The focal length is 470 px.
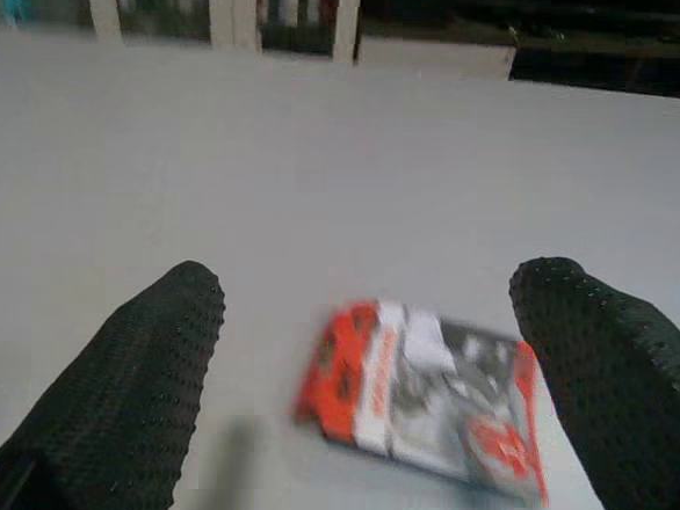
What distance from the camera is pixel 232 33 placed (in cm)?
114.5

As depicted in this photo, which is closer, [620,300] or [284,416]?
[620,300]

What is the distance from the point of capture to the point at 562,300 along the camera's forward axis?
3.43 inches

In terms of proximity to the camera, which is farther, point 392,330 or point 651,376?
point 392,330

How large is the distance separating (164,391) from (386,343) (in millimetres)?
164

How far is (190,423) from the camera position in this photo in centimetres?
8.6

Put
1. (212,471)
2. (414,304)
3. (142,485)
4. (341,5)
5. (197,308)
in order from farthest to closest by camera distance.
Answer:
1. (341,5)
2. (414,304)
3. (212,471)
4. (197,308)
5. (142,485)

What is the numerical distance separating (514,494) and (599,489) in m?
0.12

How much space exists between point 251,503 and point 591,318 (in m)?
0.14

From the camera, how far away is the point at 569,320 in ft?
0.28

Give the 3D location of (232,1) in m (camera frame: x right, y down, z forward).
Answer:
(-0.256, -0.605, 1.104)

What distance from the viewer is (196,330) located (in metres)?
0.09

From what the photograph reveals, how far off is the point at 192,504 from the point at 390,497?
73 mm

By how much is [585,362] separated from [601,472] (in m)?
0.02

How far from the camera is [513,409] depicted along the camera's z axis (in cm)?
20.0

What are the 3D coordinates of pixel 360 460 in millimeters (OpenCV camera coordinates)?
(8, 83, 190)

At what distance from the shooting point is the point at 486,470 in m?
0.18

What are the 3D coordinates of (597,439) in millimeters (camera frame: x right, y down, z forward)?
(41, 30, 76)

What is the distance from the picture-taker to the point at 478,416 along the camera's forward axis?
196mm

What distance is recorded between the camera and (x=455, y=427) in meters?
0.19

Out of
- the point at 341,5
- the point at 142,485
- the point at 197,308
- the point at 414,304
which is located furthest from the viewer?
the point at 341,5

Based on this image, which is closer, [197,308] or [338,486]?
[197,308]

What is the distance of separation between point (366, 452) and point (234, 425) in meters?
0.06
